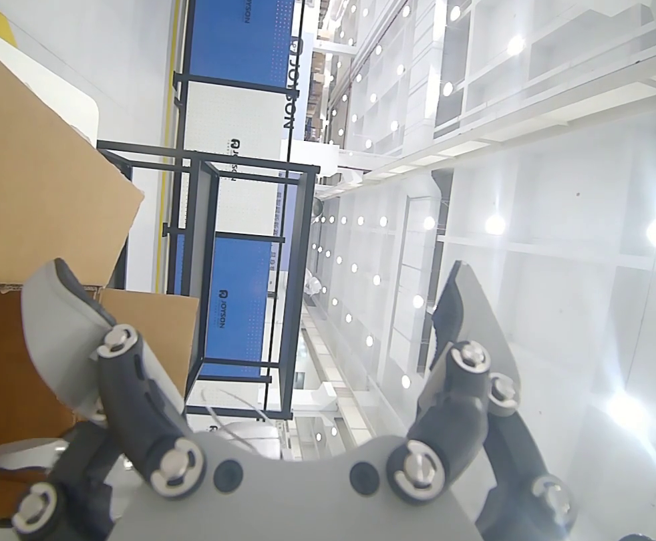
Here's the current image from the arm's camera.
Depth comparison of the surface at <520, 96> and the surface at <253, 55>: the farther is the surface at <520, 96>.
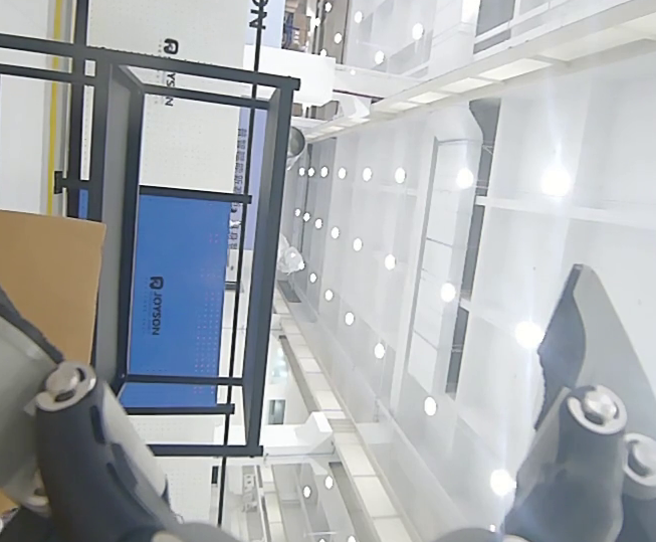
Depth comparison of the surface at <206, 148> and the surface at <631, 168>: the farther is the surface at <631, 168>.
